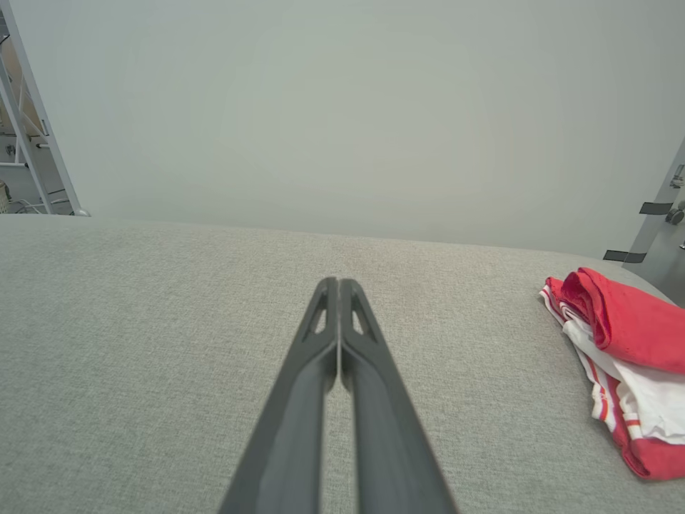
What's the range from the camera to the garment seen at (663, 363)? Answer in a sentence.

It's 25.6 centimeters away.

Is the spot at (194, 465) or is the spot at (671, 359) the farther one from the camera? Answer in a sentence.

The spot at (671, 359) lies farther out.

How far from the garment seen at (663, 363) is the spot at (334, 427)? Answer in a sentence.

They're about 24.3 centimeters apart.

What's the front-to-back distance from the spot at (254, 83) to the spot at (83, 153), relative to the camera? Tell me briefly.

Close to 14.7 centimeters.

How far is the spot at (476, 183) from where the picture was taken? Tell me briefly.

Estimated at 62.6 centimeters.

